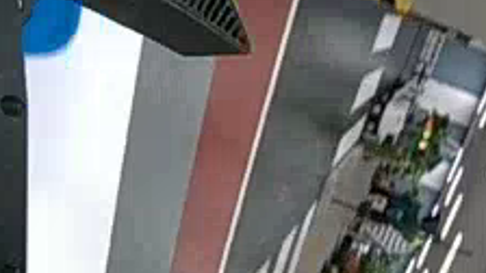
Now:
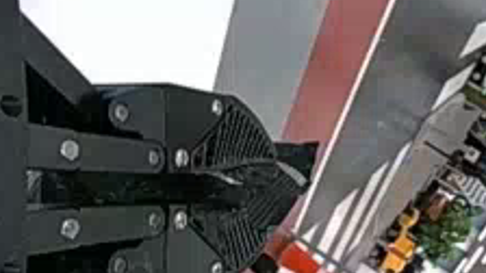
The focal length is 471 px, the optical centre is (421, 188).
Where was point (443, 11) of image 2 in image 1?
[328, 71]
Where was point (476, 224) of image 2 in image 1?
[396, 270]
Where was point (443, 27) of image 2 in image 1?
[330, 86]
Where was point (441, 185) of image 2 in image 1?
[354, 238]
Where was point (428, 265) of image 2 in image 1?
out of view
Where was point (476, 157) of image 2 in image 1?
[383, 204]
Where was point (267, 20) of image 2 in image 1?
[149, 104]
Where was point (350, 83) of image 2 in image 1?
[245, 153]
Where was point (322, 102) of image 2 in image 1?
[219, 178]
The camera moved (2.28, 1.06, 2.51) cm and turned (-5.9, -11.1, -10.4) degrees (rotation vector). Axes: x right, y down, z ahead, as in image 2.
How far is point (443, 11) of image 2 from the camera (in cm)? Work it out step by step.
Same point in image 1: (328, 71)
Lens distortion: small
Corrected for the turn = (328, 71) rotated by (5.9, 11.1, 10.4) degrees = (446, 13)
Disparity in x = 446 − 443 = 3 px, too small to triangulate
Depth ≈ 464.6 cm
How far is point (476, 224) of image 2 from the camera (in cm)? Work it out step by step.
Same point in image 1: (396, 270)
Lens distortion: small
Corrected for the turn = (396, 270) rotated by (5.9, 11.1, 10.4) degrees = (477, 224)
Disparity in x = 477 − 476 = 1 px, too small to triangulate
Depth ≈ 1225.2 cm
